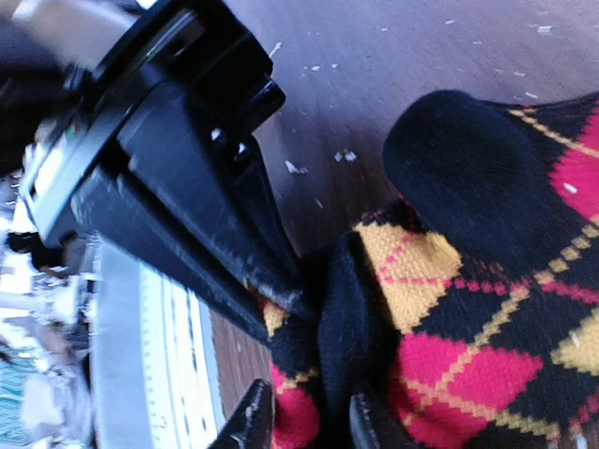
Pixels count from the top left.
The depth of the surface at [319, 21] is 0.17 m.
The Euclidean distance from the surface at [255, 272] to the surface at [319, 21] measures 0.16 m.
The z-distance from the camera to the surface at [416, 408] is 0.07 m.
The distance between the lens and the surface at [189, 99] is 0.08 m.
